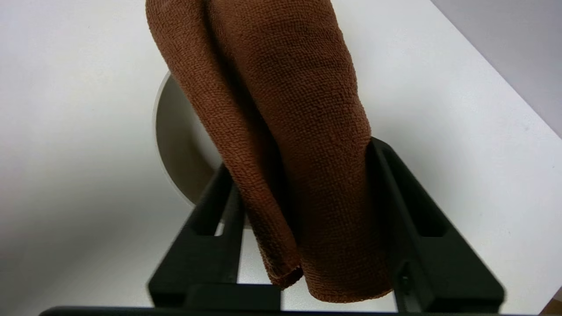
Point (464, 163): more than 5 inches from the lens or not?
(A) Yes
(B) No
(A)
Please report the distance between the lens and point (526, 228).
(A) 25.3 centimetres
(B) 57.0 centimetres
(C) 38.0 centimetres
(A)
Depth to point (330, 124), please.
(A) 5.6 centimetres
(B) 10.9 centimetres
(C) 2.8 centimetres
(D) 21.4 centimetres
(B)
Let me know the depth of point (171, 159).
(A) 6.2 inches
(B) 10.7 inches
(A)
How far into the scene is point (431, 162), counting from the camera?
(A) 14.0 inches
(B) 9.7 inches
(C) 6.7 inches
(B)
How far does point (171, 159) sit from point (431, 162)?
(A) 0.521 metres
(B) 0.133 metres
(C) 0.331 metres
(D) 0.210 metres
(D)
